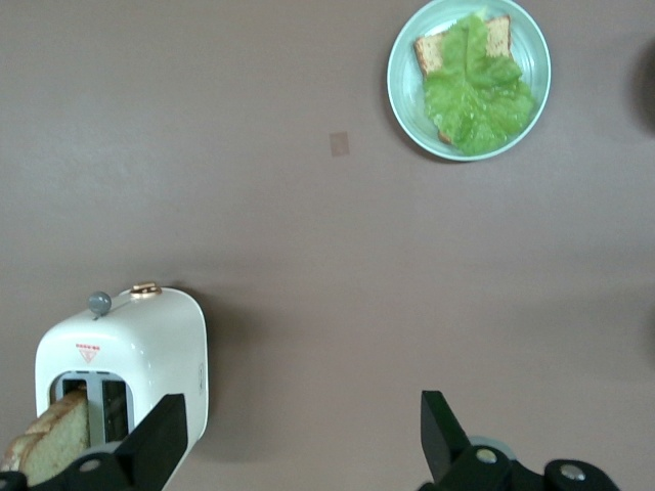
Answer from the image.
depth reading for point [12, 305]: 0.570 m
distance camera to point [517, 281]: 0.534 m
camera range to the toaster at pixel [123, 367]: 0.405 m
estimated depth of point [421, 140]: 0.498 m
point [318, 269] range from camera: 0.542 m
